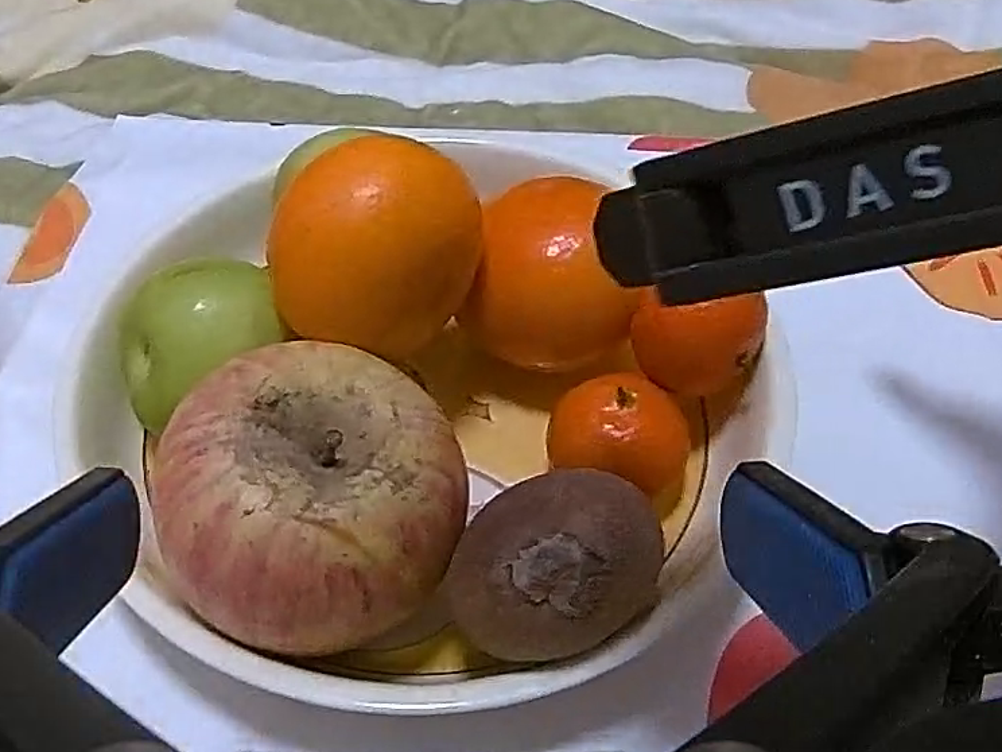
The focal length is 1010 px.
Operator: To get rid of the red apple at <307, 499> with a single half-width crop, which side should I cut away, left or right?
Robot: left
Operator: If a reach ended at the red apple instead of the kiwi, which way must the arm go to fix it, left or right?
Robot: right
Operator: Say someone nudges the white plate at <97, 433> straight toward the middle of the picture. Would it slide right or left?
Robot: right
